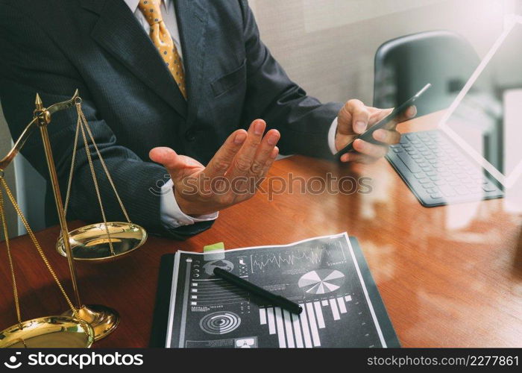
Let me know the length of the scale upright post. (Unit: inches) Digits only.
9.6
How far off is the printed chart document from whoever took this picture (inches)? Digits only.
32.8
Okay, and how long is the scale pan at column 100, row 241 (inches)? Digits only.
3.9
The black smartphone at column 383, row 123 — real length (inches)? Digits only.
5.9
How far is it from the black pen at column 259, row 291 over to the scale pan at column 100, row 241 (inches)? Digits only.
7.3
